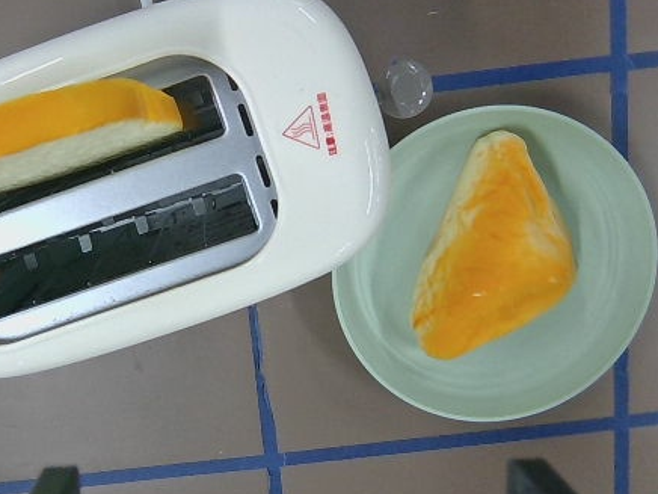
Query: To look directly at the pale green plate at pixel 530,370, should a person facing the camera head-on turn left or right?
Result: left
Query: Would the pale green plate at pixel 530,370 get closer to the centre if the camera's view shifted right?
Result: yes
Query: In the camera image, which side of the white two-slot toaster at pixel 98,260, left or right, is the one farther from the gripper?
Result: left
